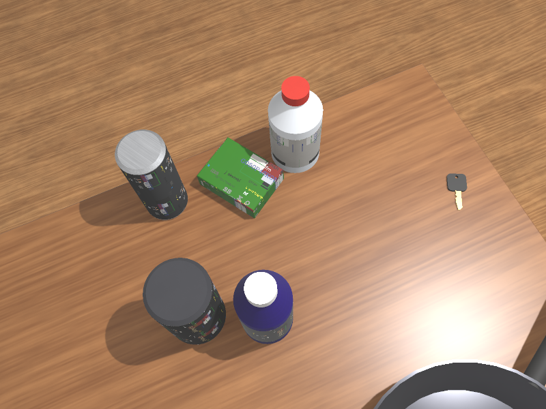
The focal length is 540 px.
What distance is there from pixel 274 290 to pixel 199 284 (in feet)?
0.243

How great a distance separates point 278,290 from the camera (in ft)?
1.656

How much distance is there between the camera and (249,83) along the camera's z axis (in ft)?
4.898

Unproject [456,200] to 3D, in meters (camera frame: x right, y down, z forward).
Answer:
(0.226, -0.005, 0.659)

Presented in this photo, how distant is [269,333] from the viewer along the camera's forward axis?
0.542 metres

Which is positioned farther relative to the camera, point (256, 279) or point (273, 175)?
point (273, 175)

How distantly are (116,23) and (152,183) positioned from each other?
119.5cm

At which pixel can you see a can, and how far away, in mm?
(151, 173), 551 mm

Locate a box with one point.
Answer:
(241, 177)

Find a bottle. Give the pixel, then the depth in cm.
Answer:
(264, 306), 49.1 cm

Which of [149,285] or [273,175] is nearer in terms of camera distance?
[149,285]

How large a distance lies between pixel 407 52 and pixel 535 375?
1.152 m

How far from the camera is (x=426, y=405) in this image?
0.568 metres

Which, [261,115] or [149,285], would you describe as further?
[261,115]

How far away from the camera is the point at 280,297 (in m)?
0.507

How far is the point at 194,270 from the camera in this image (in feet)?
1.681

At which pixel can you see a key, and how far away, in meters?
(456,186), 0.666 meters

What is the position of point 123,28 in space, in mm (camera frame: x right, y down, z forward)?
(-442, -518, 1585)

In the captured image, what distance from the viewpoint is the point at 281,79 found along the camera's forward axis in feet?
4.903

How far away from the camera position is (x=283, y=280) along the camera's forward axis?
1.728 ft

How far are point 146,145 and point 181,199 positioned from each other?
4.24 inches
